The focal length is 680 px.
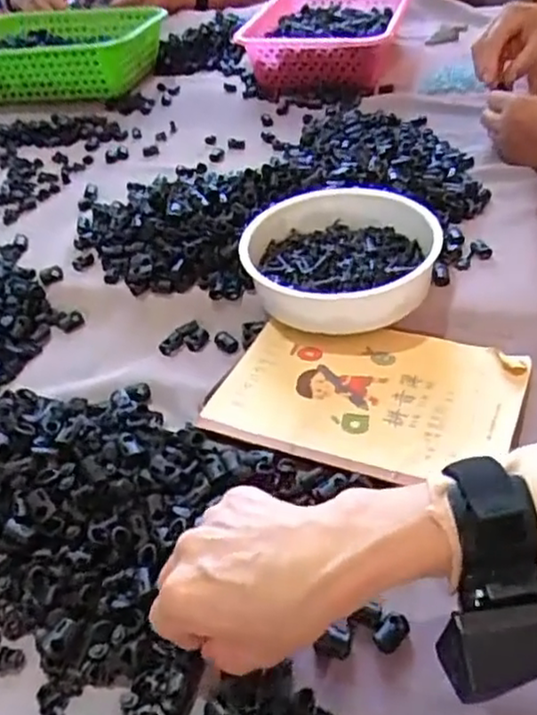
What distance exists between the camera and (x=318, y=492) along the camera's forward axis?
16.73 inches

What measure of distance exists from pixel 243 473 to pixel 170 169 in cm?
46.3

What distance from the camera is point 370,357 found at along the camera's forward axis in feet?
1.692

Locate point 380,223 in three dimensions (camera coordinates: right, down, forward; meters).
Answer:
(0.105, -0.125, 0.617)

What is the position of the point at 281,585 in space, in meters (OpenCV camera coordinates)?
(0.006, 0.099, 0.298)

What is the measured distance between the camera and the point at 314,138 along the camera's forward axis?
30.70 inches

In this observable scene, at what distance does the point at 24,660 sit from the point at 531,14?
75.5 cm

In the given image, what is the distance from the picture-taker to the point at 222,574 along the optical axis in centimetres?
31.0

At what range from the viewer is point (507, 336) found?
1.691ft

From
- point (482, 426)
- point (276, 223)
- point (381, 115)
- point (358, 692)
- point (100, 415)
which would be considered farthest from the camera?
point (381, 115)

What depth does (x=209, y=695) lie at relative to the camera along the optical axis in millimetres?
352

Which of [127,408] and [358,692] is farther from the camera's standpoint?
[127,408]

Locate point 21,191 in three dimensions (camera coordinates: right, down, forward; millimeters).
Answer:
(-275, -187, 773)

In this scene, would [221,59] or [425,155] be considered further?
[221,59]

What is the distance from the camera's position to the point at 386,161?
2.240 feet

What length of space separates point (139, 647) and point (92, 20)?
101.4 cm

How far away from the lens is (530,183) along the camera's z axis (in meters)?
0.684

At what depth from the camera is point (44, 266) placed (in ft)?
2.103

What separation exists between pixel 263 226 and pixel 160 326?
0.415 feet

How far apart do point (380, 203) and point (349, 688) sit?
1.330 ft

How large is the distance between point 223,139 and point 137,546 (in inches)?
22.02

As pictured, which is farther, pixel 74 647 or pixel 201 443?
pixel 201 443

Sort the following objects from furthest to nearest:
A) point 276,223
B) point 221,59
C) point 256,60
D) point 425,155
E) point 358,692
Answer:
point 221,59 > point 256,60 > point 425,155 > point 276,223 > point 358,692
